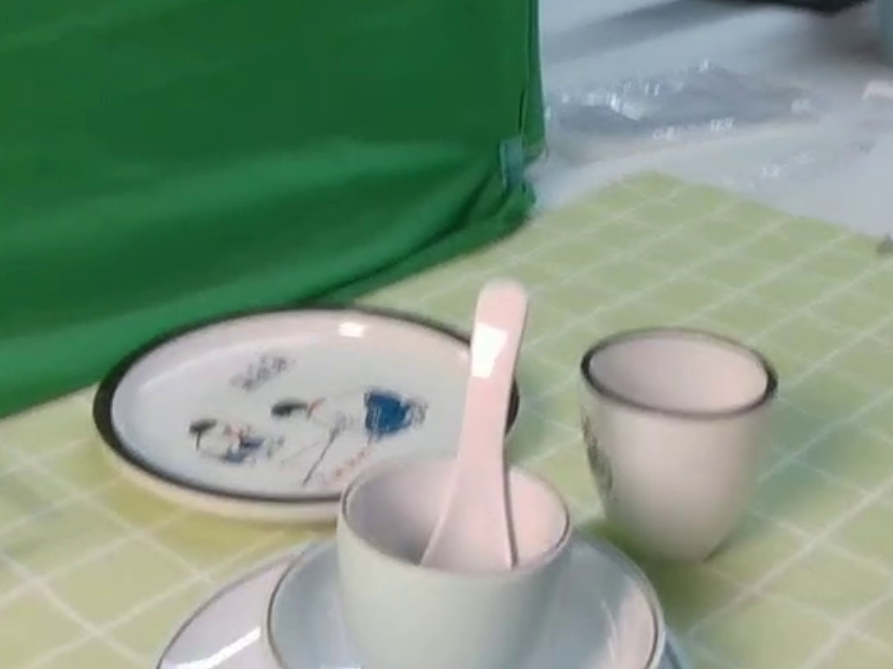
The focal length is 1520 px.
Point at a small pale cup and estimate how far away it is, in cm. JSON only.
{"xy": [675, 384], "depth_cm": 62.2}
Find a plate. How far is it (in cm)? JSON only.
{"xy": [256, 404], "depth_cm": 70.5}
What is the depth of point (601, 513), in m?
0.636
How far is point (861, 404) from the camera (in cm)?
73.5
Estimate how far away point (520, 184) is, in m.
0.939
